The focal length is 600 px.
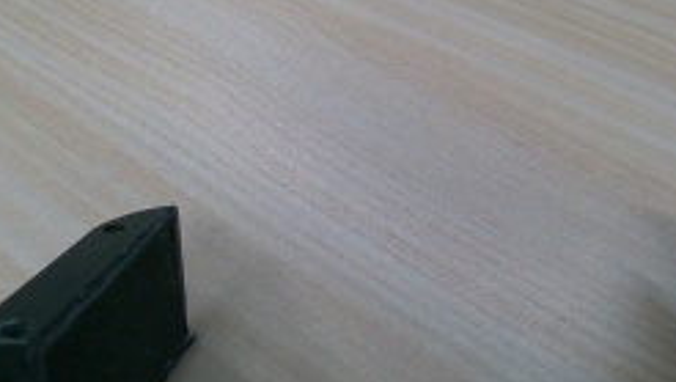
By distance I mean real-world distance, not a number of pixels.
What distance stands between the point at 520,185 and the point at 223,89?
0.210 ft

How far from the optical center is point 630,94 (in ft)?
0.395

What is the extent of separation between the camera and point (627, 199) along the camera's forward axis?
0.109m

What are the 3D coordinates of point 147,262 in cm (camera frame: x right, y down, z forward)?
(-2.4, 0.9, 7.6)

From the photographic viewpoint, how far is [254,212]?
11.3 centimetres

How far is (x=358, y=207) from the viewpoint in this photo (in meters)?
0.112

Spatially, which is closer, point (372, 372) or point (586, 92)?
point (372, 372)

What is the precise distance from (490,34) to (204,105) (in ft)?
0.209

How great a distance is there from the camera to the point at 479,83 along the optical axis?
12.4 cm

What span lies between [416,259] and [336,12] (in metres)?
0.062

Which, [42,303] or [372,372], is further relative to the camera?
[372,372]

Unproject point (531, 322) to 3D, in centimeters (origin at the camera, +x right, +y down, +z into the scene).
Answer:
(3.3, 2.2, 9.9)

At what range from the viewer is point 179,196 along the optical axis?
4.55 inches

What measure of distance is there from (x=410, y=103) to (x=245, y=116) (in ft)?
0.111

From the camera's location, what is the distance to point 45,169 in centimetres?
12.1

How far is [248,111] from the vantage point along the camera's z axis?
0.124 meters

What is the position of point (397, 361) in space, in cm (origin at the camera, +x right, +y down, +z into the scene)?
(1.0, 2.8, 9.8)

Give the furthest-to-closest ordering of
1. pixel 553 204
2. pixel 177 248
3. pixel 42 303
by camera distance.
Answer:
pixel 553 204 > pixel 177 248 > pixel 42 303

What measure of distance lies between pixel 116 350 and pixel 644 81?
4.41 inches

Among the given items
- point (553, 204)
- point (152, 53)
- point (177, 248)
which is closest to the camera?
point (177, 248)

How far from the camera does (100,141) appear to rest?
12.3 cm

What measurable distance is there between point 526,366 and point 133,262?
0.063 metres
